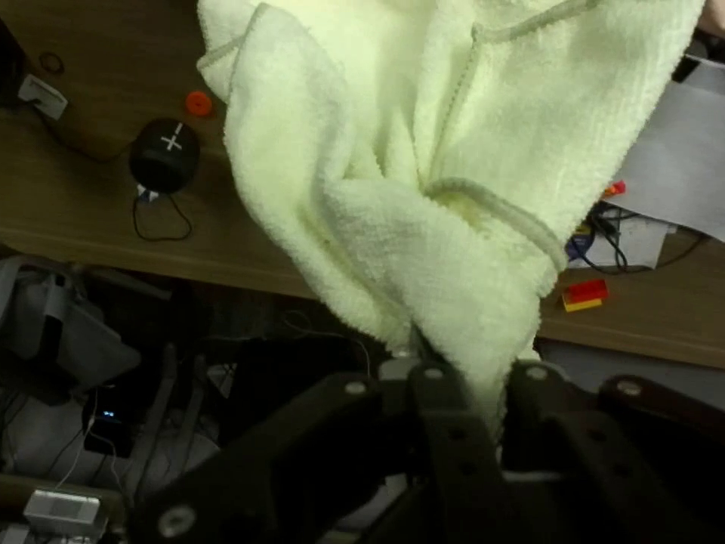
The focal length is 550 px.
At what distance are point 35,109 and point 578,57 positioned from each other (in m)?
0.926

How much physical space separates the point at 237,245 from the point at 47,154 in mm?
350

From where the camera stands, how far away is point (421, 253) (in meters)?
0.146

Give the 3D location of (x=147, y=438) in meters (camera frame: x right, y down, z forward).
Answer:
(-1.023, 0.794, 2.617)

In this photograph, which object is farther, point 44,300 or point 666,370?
point 44,300

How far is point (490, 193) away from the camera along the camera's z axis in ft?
0.515

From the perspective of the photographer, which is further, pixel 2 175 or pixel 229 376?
pixel 229 376

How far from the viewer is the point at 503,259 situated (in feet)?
0.491

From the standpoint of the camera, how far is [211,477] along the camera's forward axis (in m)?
0.092

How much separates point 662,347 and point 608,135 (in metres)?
1.190

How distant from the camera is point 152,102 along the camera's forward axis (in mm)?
838

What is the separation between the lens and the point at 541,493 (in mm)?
93

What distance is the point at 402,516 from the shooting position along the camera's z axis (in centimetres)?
8.7

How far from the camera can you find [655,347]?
1.187m

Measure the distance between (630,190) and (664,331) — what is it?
1.364 feet

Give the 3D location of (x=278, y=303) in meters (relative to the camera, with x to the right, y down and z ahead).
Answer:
(-0.361, 0.135, 2.364)

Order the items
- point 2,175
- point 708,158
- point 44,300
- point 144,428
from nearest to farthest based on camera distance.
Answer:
point 708,158
point 2,175
point 44,300
point 144,428
